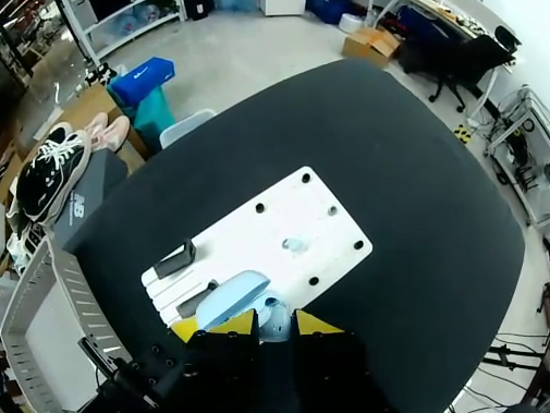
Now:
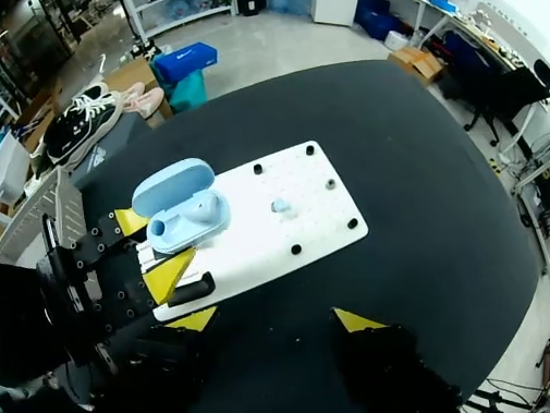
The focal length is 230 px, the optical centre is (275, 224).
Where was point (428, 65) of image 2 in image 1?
[386, 44]
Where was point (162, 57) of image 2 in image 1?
[119, 79]
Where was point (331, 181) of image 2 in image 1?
[332, 208]
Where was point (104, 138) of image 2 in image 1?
[78, 183]
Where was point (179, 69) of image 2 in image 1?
[138, 89]
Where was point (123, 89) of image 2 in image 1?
[86, 124]
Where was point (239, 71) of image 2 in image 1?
[196, 79]
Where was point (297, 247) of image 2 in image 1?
[315, 279]
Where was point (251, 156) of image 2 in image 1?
[247, 193]
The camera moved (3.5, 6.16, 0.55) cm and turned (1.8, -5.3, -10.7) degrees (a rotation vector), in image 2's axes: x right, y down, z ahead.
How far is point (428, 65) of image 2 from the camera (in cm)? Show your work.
Same point in image 1: (386, 44)
Lens distortion: too large to triangulate
Depth ~ 131.1 cm
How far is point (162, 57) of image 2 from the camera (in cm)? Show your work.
Same point in image 1: (119, 79)
Lens distortion: too large to triangulate
Depth ~ 94.8 cm
